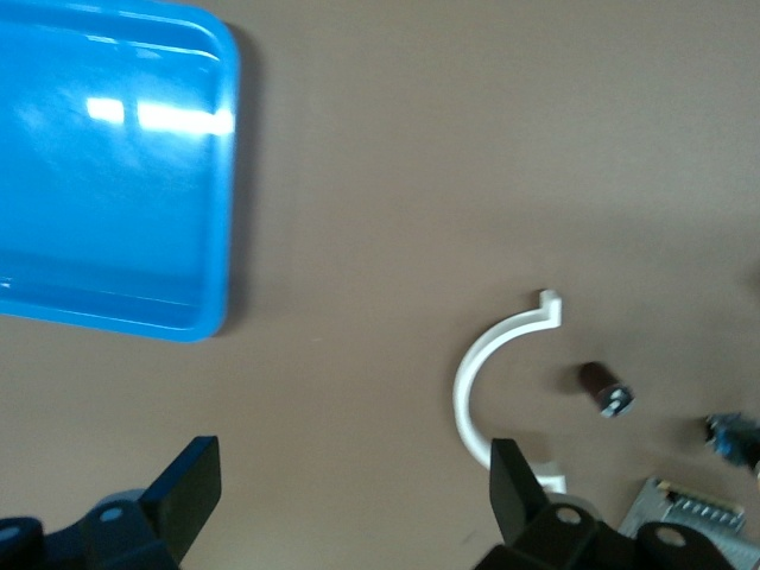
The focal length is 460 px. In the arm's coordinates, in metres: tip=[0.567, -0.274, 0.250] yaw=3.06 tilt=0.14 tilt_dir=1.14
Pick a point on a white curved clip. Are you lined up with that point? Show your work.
White curved clip: pixel (544, 317)
Where the gripper would land: (385, 298)
Gap right in the image ≈ 0.135 m
Gap up in the image ≈ -0.015 m
Image right, in the arm's axes = (cos(yaw), sin(yaw)) = (cos(3.06), sin(3.06)) = (-0.997, 0.082)
Image up, in the arm's axes = (-sin(yaw), cos(yaw)) = (-0.082, -0.997)
Move = gap right × image right + gap up × image up = 0.135 × (-0.997, 0.082) + (-0.015) × (-0.082, -0.997) = (-0.133, 0.026) m
Goal = tip + move = (0.567, -0.274) + (-0.133, 0.026) = (0.434, -0.248) m
Distance to move = √((-0.133)² + 0.026²) = 0.136 m
Lined up (within 0.02 m)? 0.136 ≥ 0.02, so no
